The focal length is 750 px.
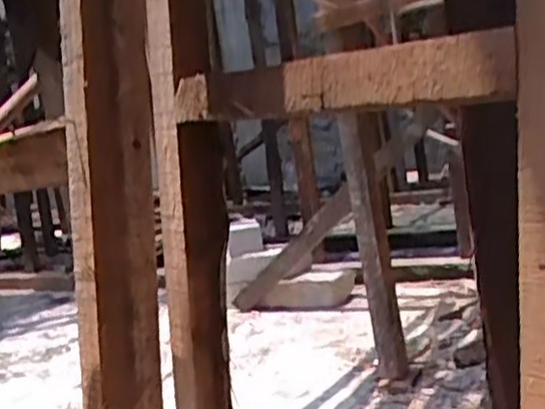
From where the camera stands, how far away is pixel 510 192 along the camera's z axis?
49.1 centimetres

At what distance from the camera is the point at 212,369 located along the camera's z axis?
2.208 feet

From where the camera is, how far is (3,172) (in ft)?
2.549

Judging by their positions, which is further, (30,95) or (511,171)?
(30,95)

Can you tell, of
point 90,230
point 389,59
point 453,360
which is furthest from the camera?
point 453,360

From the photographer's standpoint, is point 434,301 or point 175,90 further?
point 434,301

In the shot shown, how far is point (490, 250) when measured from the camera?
0.557 metres

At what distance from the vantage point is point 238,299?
97.70 inches

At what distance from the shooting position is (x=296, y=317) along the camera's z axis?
240.0cm

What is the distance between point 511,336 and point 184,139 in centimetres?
32.0

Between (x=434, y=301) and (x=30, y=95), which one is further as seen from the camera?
(x=434, y=301)

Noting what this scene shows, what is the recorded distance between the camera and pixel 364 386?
171.7 cm

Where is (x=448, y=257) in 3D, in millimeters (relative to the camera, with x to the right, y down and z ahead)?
(632, 189, 2694)

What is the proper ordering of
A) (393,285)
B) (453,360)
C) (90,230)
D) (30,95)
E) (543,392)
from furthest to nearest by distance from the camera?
(393,285), (453,360), (30,95), (90,230), (543,392)

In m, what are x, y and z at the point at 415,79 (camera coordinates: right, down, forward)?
(0.082, -0.072, 0.432)

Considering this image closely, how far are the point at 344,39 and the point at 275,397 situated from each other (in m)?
0.917

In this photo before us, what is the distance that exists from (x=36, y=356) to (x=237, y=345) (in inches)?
25.53

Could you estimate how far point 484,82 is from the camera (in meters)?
0.380

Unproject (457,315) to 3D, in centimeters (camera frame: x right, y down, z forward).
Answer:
(52.7, 31.6, 213.8)

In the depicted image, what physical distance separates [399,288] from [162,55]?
192.2cm

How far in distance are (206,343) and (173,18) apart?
0.288 meters

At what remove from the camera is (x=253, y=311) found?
245.9cm

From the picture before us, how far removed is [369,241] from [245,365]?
63.9 centimetres
